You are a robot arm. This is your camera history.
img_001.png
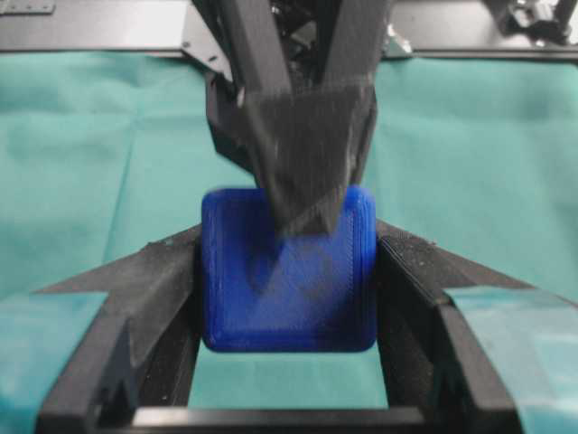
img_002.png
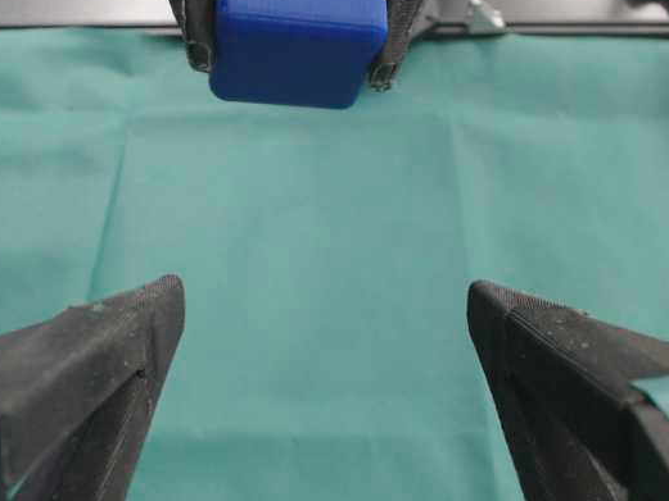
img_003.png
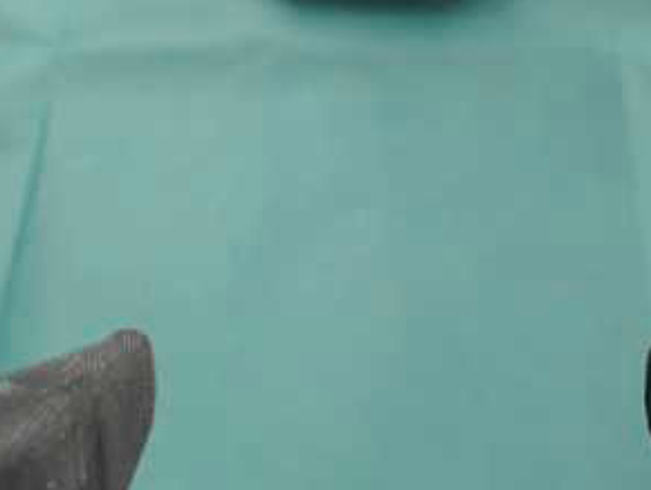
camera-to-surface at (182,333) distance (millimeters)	504
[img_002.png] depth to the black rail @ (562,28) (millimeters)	654
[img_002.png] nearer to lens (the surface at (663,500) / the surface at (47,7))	surface at (663,500)
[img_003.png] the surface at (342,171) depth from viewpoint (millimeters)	552
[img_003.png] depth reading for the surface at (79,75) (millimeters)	590
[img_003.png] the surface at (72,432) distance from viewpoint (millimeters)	135
